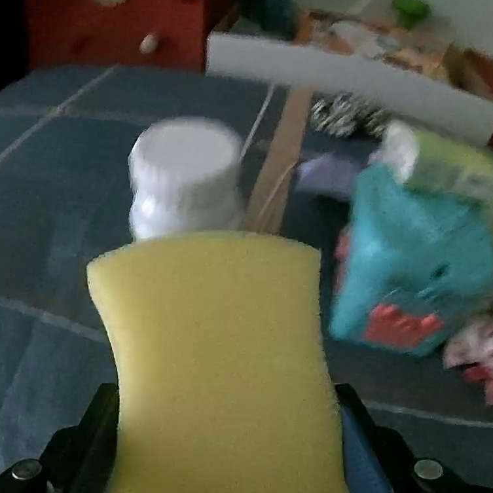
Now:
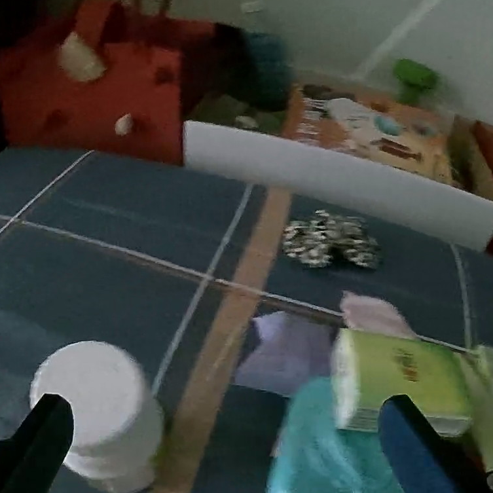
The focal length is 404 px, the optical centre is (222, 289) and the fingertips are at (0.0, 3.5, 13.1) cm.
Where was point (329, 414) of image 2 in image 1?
[392, 180]
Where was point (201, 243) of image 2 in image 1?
[237, 120]
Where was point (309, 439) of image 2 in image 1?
[379, 198]
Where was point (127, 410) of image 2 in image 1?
[226, 156]
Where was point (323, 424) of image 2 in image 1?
[389, 186]
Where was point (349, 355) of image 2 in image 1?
[400, 131]
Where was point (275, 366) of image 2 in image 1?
[327, 181]
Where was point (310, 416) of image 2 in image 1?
[376, 182]
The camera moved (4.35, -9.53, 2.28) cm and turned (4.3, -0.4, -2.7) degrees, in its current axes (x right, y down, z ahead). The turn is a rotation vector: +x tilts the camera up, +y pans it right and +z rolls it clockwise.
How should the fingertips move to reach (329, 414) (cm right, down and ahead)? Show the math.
Match in image 1: (392, 180)
Lens distortion: too large to triangulate
Estimated depth ~ 17.3 cm
Right of the camera ~ 4.9 cm
Down from the camera ~ 5.7 cm
Offset = (right, down, depth) - fingertips = (4.9, 5.7, 17.3) - (0.0, 3.5, 13.1) = (4.9, 2.2, 4.2) cm
Between the fingers? no
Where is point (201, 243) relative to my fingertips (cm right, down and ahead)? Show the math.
Match in image 1: (237, 120)
Lens distortion: too large to triangulate
Estimated depth ~ 35.7 cm
Right of the camera = (x - centre x) * depth / focal length = (201 - 222) * 35.7 / 404 = -1.9 cm
Down from the camera = (y - centre y) * depth / focal length = (243 - 289) * 35.7 / 404 = -4.1 cm
Offset = (right, down, depth) - fingertips = (-1.9, -4.1, 35.7) - (0.0, 3.5, 13.1) = (-1.9, -7.6, 22.6) cm
Between the fingers? no
